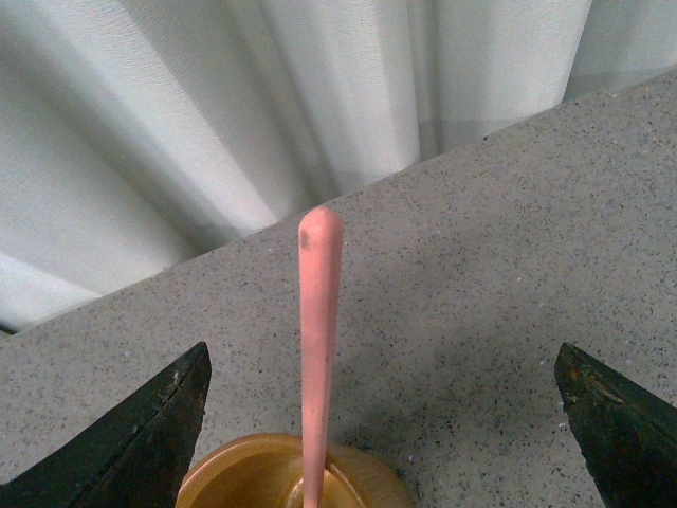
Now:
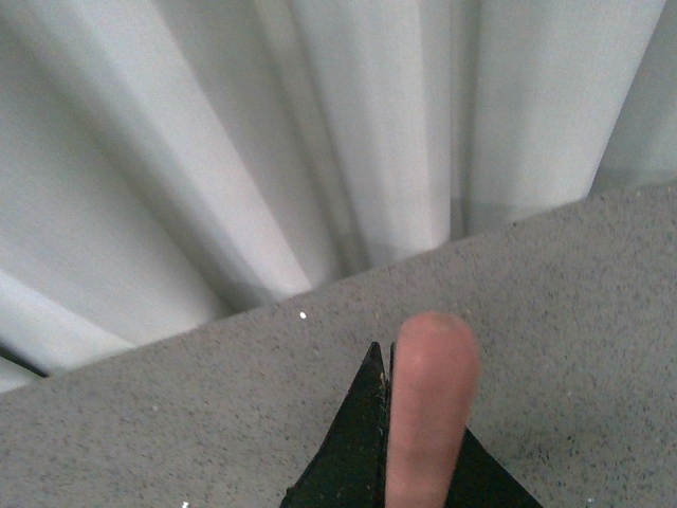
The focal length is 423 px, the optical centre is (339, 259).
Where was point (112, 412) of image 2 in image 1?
[84, 361]
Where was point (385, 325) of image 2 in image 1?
[354, 252]
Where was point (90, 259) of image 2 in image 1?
[28, 202]
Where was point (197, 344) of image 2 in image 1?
[164, 287]
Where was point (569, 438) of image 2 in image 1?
[541, 348]
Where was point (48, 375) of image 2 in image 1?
[16, 331]
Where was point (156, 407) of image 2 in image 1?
[127, 353]
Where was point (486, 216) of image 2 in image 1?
[458, 135]
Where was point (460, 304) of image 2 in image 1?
[430, 224]
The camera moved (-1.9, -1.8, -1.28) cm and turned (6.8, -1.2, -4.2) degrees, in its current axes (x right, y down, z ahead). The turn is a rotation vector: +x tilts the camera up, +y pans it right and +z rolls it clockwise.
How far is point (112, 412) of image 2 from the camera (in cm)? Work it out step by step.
Match in image 1: (84, 361)
Lens distortion: small
Without the rotation = (84, 361) rotated by (-6.8, 1.2, 4.2) degrees = (79, 395)
Disparity in x = 79 - 112 = -33 px
Pixels from centre = 79 - 339 = -260 px
Depth = (focal length × move right - pixels from centre × move ahead) / disparity = (423 × (-1.9) - (-260) × (-1.28)) / (-33) = (-803.7 - 332.8) / (-33) = -1136.5 / (-33) = 34.4 cm
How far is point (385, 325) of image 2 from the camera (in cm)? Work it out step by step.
Match in image 1: (354, 252)
Lens distortion: small
Without the rotation = (354, 252) rotated by (-6.8, 1.2, 4.2) degrees = (362, 304)
Disparity in x = 362 - 385 = -23 px
Pixels from centre = 362 - 339 = 23 px
Depth = (focal length × move right - pixels from centre × move ahead) / disparity = (423 × (-1.9) - 23 × (-1.28)) / (-23) = (-803.7 - (-29.44)) / (-23) = -774.26 / (-23) = 33.7 cm
